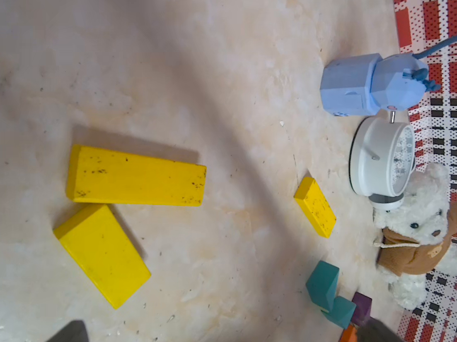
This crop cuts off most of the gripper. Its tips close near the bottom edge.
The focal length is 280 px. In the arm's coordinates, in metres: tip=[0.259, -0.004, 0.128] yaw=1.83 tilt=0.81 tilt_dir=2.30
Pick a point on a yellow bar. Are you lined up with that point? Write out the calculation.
Yellow bar: at (112, 176)
Where the gripper would land if lowered straight down: (105, 250)
Gap right in the picture ≈ 0.005 m
Gap up in the picture ≈ 0.042 m
Picture right, in the arm's axes = (cos(yaw), sin(yaw)) = (cos(1.83), sin(1.83)) = (-0.256, 0.967)
Picture up, in the arm's axes = (-sin(yaw), cos(yaw)) = (-0.967, -0.256)
Move = gap right * picture right + gap up * picture up = 0.005 * (-0.256, 0.967) + 0.042 * (-0.967, -0.256) = (-0.042, -0.006) m
Target = tip + move = (0.259, -0.004) + (-0.042, -0.006) = (0.217, -0.010) m
Distance to move = sqrt((-0.042)^2 + (-0.006)^2) = 0.042 m
Lined up (within 0.02 m)? 0.042 >= 0.02, so no
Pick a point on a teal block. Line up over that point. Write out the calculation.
Teal block: at (322, 283)
Where the gripper would land if lowered straight down: (105, 250)
Gap right in the picture ≈ 0.277 m
Gap up in the picture ≈ -0.116 m
Picture right, in the arm's axes = (cos(yaw), sin(yaw)) = (cos(1.83), sin(1.83)) = (-0.256, 0.967)
Picture up, in the arm's axes = (-sin(yaw), cos(yaw)) = (-0.967, -0.256)
Move = gap right * picture right + gap up * picture up = 0.277 * (-0.256, 0.967) + (-0.116) * (-0.967, -0.256) = (0.041, 0.298) m
Target = tip + move = (0.259, -0.004) + (0.041, 0.298) = (0.300, 0.294) m
Distance to move = sqrt(0.041^2 + 0.298^2) = 0.301 m
Lined up already (within 0.02 m)? 0.301 >= 0.02, so no
